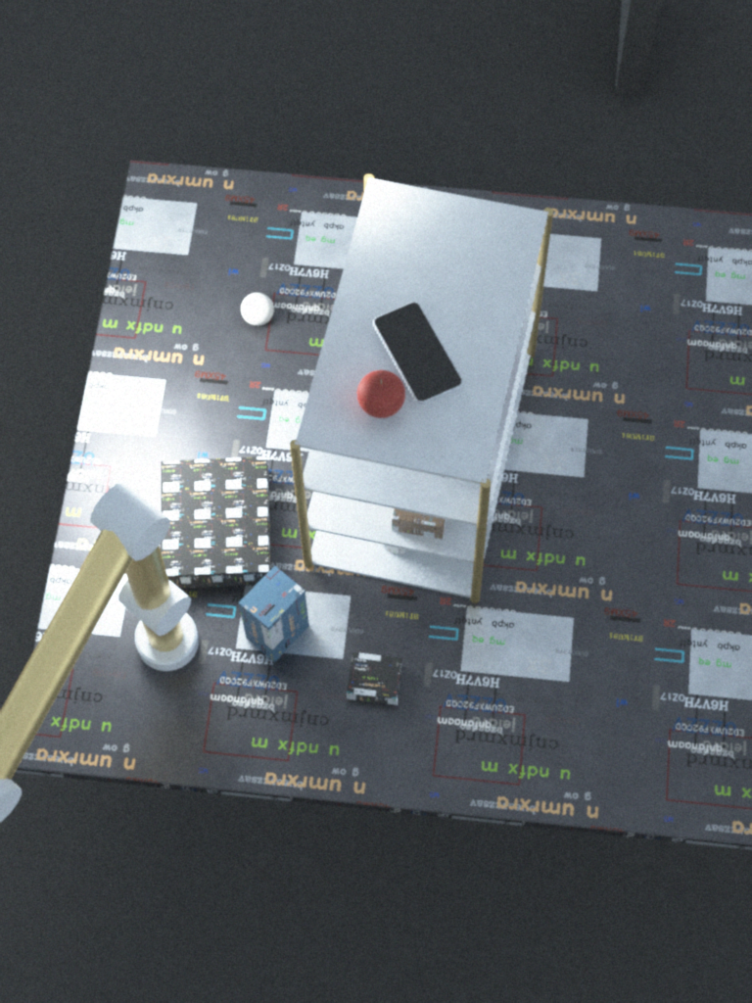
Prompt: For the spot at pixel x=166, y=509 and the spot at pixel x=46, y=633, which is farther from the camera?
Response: spot at pixel x=166, y=509

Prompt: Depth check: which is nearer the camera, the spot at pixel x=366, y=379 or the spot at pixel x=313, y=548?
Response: spot at pixel x=366, y=379

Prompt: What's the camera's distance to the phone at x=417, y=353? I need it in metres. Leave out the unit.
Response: 2.80

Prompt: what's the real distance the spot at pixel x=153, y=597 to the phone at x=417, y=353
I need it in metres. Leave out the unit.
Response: 0.54

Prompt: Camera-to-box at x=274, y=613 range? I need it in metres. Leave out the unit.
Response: 2.94

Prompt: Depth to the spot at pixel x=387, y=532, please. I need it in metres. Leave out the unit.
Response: 3.00

